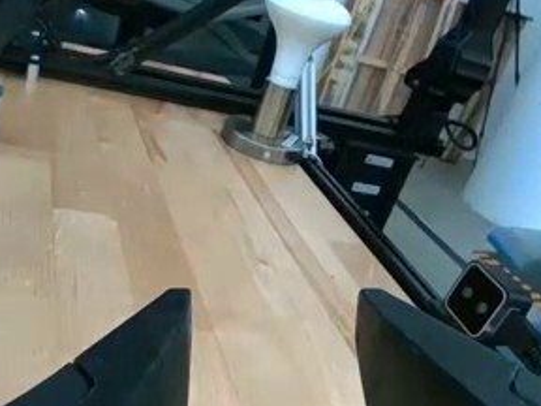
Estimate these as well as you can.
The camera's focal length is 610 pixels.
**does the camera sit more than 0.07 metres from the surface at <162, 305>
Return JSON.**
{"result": true}

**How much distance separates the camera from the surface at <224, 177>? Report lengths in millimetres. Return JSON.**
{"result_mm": 599}

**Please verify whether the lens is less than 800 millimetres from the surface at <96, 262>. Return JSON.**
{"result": true}

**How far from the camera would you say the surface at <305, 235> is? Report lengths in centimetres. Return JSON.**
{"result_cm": 54.1}

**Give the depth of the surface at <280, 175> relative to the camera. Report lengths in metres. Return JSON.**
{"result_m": 0.656}

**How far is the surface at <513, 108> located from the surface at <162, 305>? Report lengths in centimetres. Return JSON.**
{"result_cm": 351.1}

